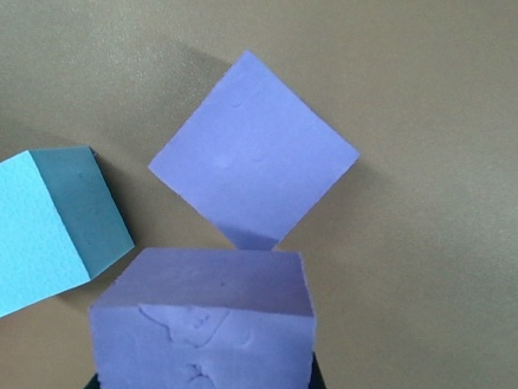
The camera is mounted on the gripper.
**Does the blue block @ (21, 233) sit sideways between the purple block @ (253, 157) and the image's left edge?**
Yes.

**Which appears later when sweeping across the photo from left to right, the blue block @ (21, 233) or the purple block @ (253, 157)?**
The purple block.

